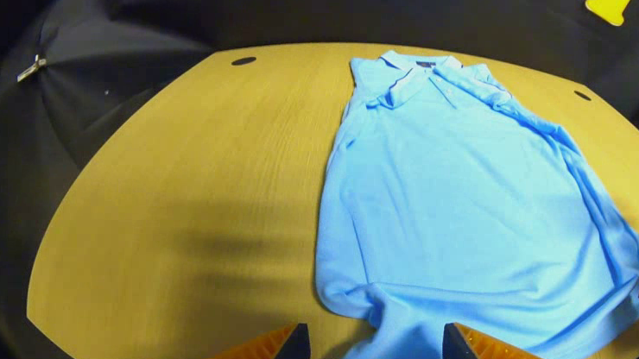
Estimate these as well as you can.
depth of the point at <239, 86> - 43 cm
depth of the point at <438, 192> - 23 cm
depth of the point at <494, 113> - 32 cm
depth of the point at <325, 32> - 57 cm
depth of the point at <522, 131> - 29 cm
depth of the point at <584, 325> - 10 cm
